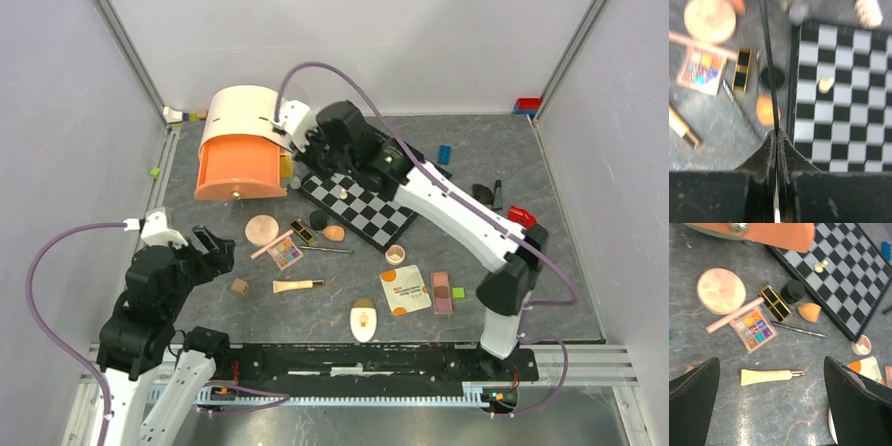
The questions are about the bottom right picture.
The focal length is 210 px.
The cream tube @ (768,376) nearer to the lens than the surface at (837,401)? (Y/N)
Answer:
N
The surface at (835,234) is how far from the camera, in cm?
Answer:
55.8 cm
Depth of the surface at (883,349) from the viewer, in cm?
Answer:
57.2 cm
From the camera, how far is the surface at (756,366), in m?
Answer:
0.396 m
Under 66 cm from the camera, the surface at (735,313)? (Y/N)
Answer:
Y
